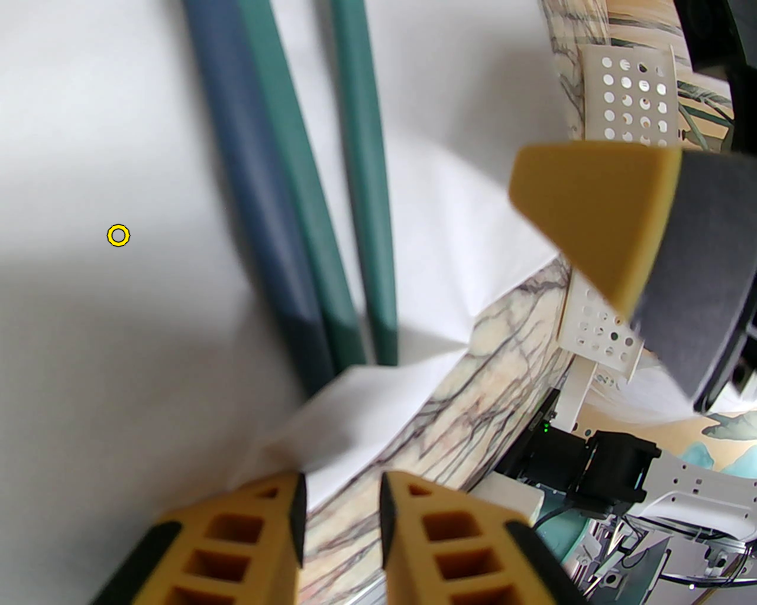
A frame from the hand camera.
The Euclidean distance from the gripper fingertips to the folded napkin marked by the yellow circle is 0.07 m.
